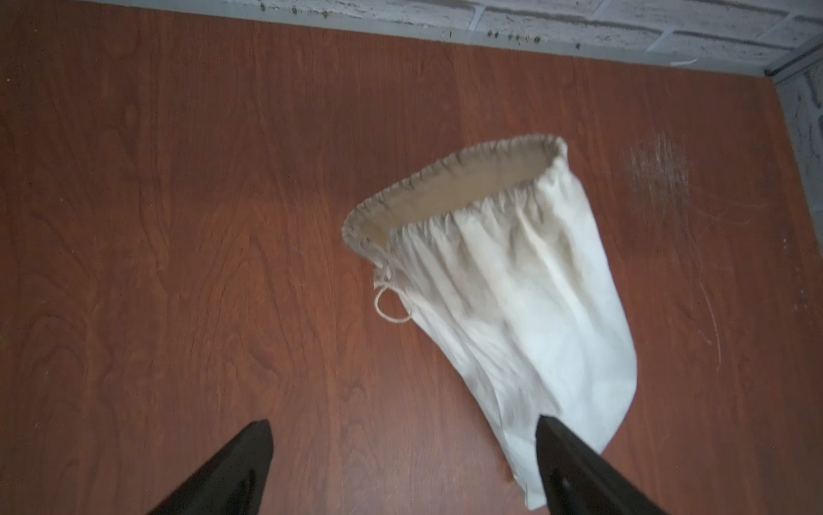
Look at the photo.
In standard image coordinates, where y grows downward, which of the drawstring seen at (395, 320) or the cream cloth sack seen at (478, 237) has the larger y value?
=> The drawstring
After exchanging the positions of the cream cloth sack seen at (478, 237) and the drawstring seen at (395, 320), would the camera see the drawstring seen at (395, 320) as the nearer of the two?
=> Yes
